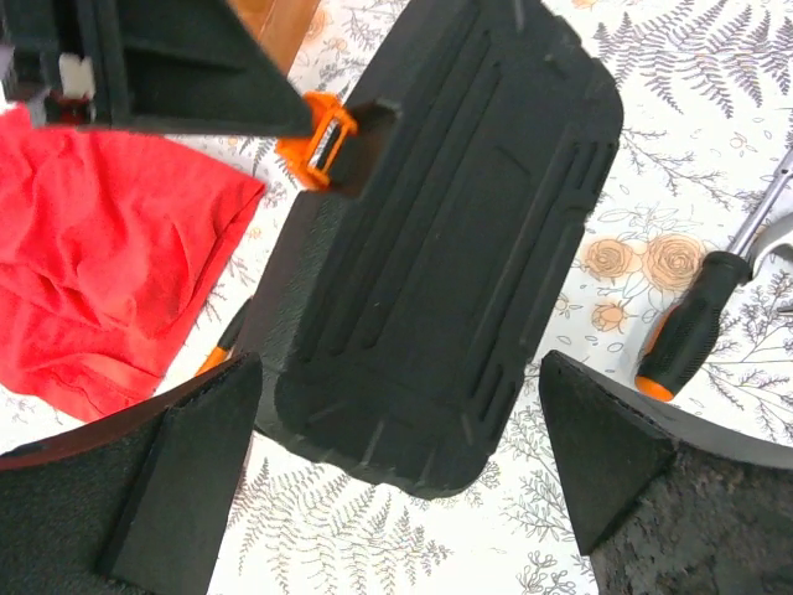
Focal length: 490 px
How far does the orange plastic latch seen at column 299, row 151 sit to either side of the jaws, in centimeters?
4.2 cm to the left
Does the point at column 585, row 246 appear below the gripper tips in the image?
no
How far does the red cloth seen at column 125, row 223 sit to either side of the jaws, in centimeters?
22.0 cm to the left
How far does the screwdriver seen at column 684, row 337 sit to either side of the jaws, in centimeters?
15.8 cm to the right
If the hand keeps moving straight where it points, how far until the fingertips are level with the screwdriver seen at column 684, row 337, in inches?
3.0 in
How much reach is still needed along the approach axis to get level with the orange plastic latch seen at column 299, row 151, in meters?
0.094 m
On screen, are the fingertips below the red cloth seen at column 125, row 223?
yes
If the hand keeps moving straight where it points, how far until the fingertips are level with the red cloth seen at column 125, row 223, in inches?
8.4 in
